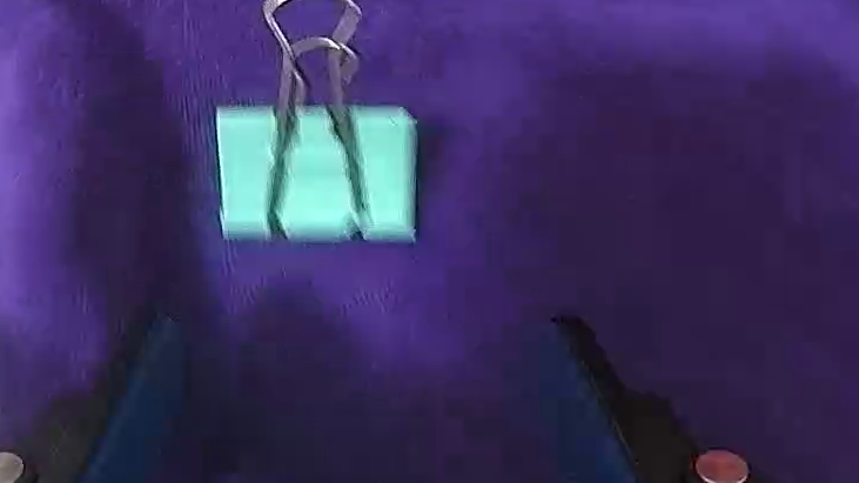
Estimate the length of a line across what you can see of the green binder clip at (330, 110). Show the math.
True size ≈ 3.9 cm
Opposite edges: (219, 110), (402, 110)
Size in the image = 402 - 219 = 183 px
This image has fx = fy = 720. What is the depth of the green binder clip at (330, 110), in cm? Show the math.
Depth = focal length × true size / size in the image = 720 × 3.9 / 183 = 15.3 cm
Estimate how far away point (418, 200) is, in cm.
16.4
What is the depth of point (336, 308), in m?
0.151
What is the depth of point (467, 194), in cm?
16.5
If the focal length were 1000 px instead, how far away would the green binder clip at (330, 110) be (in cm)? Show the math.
Depth = focal length × true size / size in the image = 1000 × 3.9 / 183 = 21.3 cm
